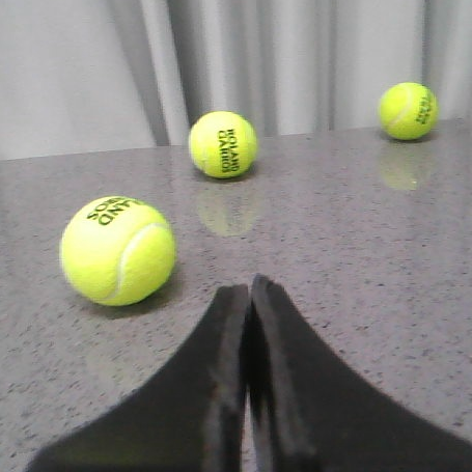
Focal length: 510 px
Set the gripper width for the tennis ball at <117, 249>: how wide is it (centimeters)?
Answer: 6.7 cm
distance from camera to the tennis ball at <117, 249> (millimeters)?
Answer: 287 mm
